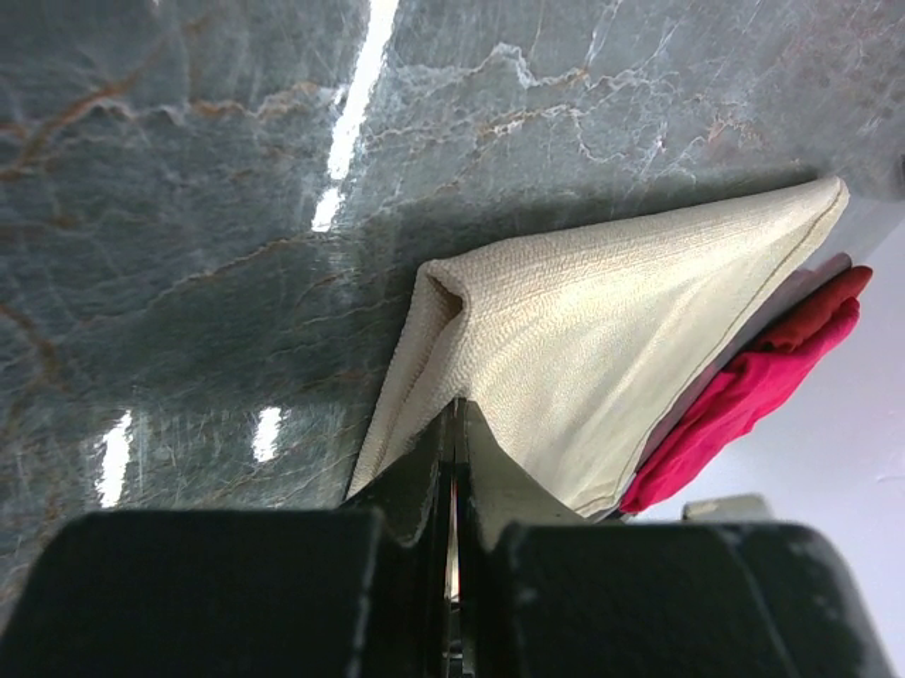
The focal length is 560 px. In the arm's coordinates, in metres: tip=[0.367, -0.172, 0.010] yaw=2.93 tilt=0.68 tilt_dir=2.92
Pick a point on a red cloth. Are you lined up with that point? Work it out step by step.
Red cloth: at (768, 370)
Going straight down, the gripper lands at: (445, 401)
Error right in the picture ≈ 0.307 m
Error up in the picture ≈ -0.231 m (measured in the arm's xy plane; from this camera angle, the point appears above the landing spot)
Picture right, in the arm's axes = (cos(yaw), sin(yaw)) = (cos(2.93), sin(2.93)) = (-0.978, 0.210)
Picture up, in the arm's axes = (-sin(yaw), cos(yaw)) = (-0.210, -0.978)
Move = error right · picture right + error up · picture up = 0.307 · (-0.978, 0.210) + (-0.231) · (-0.210, -0.978) = (-0.252, 0.290) m
Target = tip + move = (0.367, -0.172) + (-0.252, 0.290) = (0.115, 0.118) m
Length of the move = √((-0.252)² + 0.290²) = 0.384 m
Lined up (within 0.02 m)? 0.384 ≥ 0.02, so no
